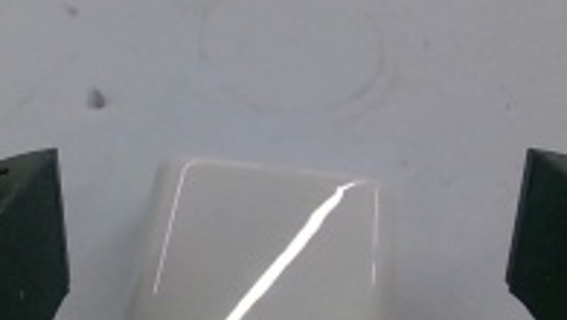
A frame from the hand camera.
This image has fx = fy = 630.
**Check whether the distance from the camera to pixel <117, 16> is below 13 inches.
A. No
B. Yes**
B.

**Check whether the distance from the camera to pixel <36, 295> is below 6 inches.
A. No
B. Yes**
B.

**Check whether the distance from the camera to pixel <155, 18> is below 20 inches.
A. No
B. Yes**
B.

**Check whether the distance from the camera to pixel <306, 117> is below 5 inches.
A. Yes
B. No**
B.

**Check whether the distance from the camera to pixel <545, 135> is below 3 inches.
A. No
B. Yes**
A.

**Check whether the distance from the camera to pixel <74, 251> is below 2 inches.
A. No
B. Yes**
A.

